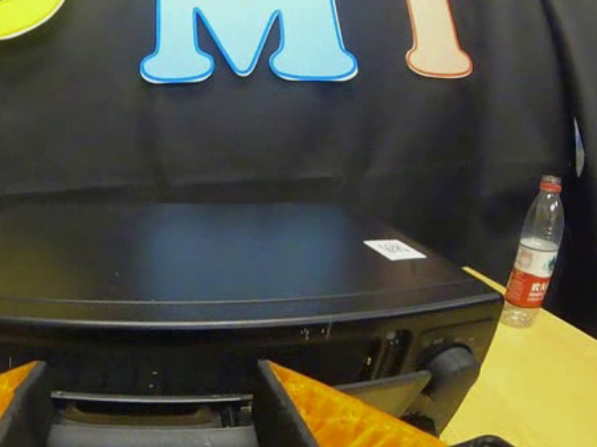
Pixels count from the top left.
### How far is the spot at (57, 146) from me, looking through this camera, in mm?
544 mm

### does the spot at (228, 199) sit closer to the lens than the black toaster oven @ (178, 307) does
no

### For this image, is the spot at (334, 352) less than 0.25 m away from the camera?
yes

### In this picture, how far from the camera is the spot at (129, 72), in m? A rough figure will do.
0.56 m

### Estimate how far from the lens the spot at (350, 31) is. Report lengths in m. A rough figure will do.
0.68 m

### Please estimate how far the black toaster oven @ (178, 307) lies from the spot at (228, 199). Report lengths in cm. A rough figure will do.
49 cm

